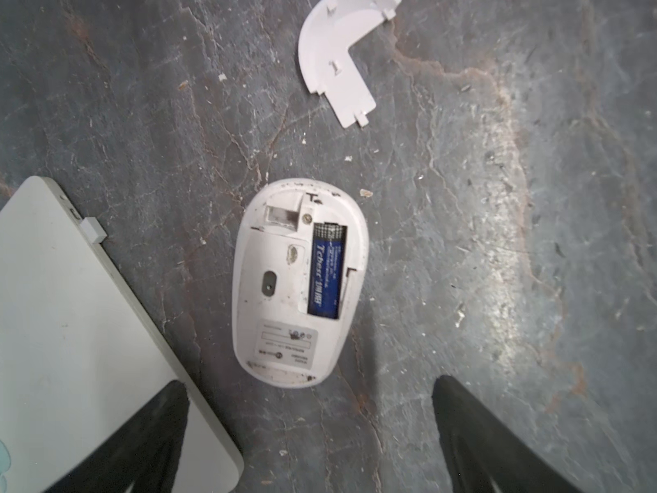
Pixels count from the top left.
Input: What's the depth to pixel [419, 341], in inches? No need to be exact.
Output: 6 inches
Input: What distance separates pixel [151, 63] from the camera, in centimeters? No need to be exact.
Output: 15 centimeters
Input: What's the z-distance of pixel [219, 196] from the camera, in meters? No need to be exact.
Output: 0.15 meters
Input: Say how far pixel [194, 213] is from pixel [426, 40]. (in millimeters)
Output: 147 millimeters
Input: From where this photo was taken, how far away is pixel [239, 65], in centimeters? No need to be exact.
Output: 15 centimeters
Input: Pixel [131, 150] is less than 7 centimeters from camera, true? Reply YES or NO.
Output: NO
